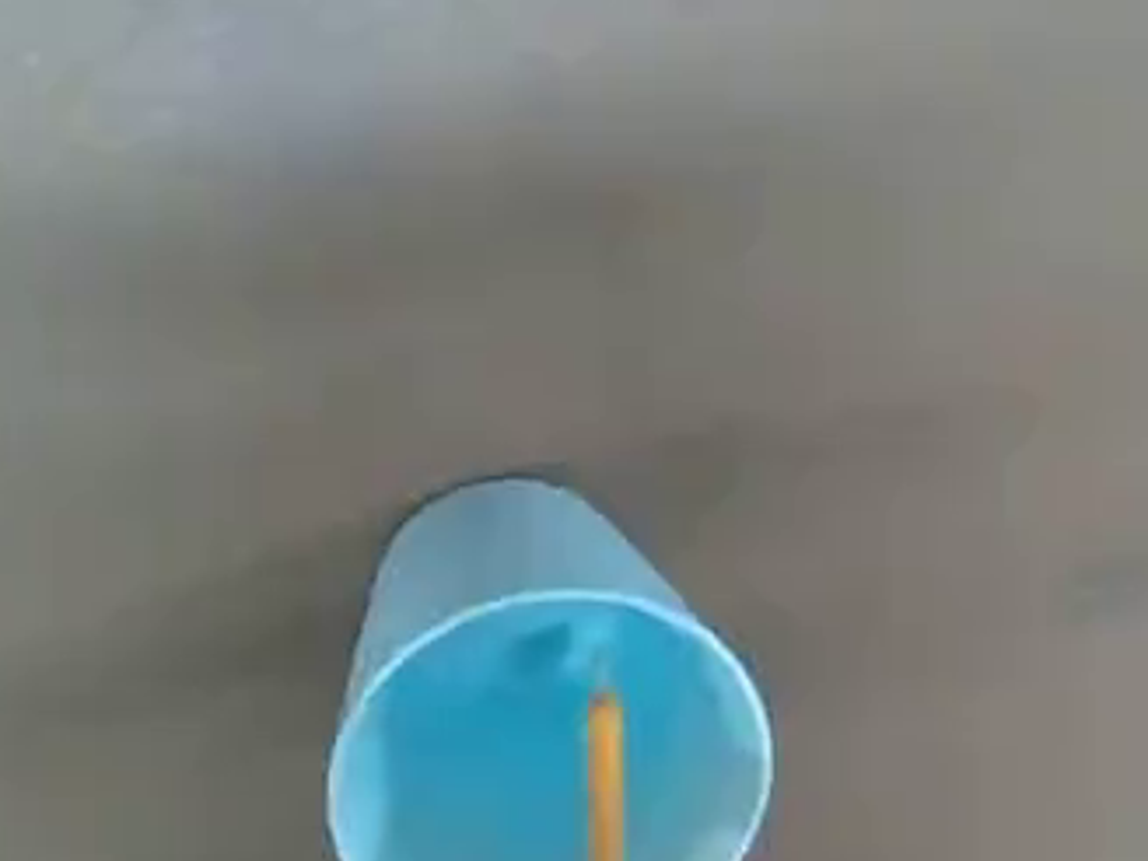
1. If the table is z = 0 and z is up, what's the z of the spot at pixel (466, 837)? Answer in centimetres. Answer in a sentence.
Its height is 5 centimeters.
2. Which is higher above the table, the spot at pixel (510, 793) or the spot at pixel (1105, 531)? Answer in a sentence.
The spot at pixel (510, 793) is higher.
